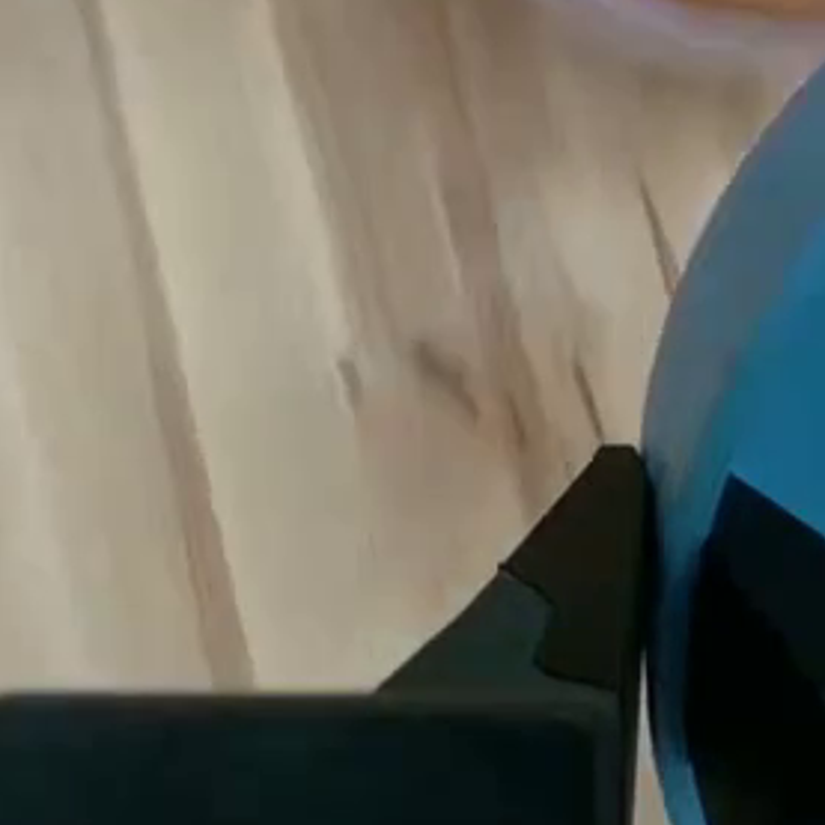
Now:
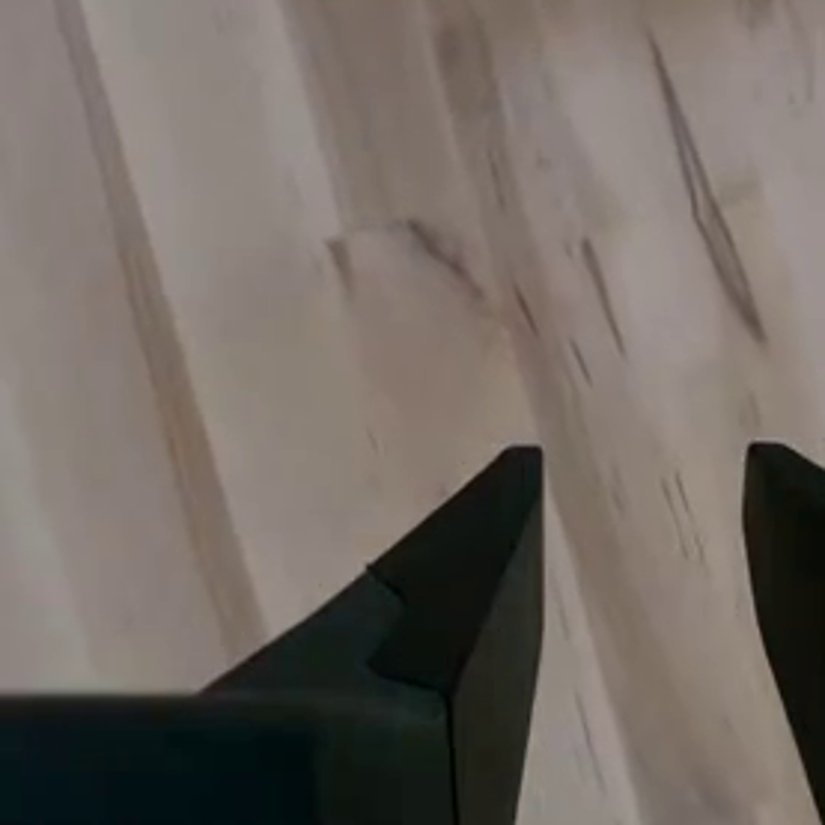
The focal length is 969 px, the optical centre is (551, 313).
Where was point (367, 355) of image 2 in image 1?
[372, 465]
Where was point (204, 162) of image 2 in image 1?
[231, 288]
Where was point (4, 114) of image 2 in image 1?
[61, 246]
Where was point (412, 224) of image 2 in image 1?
[417, 346]
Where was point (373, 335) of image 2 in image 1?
[378, 445]
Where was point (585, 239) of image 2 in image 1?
[576, 359]
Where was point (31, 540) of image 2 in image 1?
[58, 630]
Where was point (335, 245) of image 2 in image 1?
[346, 365]
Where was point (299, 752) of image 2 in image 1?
on the gripper
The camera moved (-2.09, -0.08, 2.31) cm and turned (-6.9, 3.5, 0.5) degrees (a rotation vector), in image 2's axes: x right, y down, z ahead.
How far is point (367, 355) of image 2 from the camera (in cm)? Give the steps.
Match in image 1: (372, 465)
Lens distortion: small
Corrected for the turn = (372, 465) rotated by (6.9, -3.5, -0.5) degrees = (313, 350)
Disparity in x = 313 - 367 = -54 px
Pixels from centre = 313 - 551 = -238 px
Depth = (focal length · move right - pixels from centre · move ahead) / disparity = (969 · (-2.09) - (-238) · 2.31) / (-54) = (-2025.21 - (-549.78)) / (-54) = -1475.43 / (-54) = 27.3 cm
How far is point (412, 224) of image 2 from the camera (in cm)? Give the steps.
Match in image 1: (417, 346)
Lens distortion: small
Corrected for the turn = (417, 346) rotated by (6.9, -3.5, -0.5) degrees = (355, 230)
Disparity in x = 355 - 412 = -57 px
Pixels from centre = 355 - 551 = -196 px
Depth = (focal length · move right - pixels from centre · move ahead) / disparity = (969 · (-2.09) - (-196) · 2.31) / (-57) = (-2025.21 - (-452.76)) / (-57) = -1572.45 / (-57) = 27.6 cm
